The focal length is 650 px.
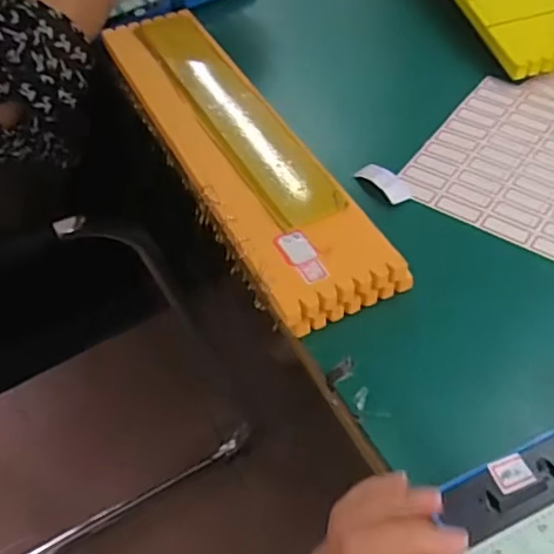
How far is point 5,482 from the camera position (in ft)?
3.81

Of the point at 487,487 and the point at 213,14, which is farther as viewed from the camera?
the point at 213,14

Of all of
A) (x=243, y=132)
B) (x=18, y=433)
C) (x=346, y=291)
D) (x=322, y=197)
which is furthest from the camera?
(x=18, y=433)

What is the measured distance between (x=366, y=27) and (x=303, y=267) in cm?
38.2

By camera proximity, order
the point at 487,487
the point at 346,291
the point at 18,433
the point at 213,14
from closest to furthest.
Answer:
the point at 487,487, the point at 346,291, the point at 213,14, the point at 18,433

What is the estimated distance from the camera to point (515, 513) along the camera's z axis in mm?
301

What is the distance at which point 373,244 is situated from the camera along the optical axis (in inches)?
15.14

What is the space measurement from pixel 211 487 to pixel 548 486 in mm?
860

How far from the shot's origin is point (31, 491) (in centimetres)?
119.0

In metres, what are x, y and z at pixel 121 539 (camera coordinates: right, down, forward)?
(-0.255, 0.430, 1.066)

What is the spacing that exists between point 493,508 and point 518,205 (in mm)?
215

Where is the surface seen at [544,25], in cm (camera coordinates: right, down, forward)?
(21.1, -19.9, 51.8)

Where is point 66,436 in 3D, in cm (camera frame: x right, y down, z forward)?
(-40.1, 30.3, 124.5)

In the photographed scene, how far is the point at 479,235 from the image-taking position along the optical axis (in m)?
0.42

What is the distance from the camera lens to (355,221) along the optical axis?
1.307 feet

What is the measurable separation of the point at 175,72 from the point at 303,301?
9.71 inches

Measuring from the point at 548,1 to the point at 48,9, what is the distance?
0.41 metres

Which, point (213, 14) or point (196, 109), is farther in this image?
point (213, 14)

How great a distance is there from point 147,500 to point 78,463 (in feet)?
0.76

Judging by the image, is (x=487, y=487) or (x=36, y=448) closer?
(x=487, y=487)

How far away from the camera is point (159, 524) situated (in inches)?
42.39

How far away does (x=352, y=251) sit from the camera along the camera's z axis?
382 mm

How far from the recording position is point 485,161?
46.4 cm
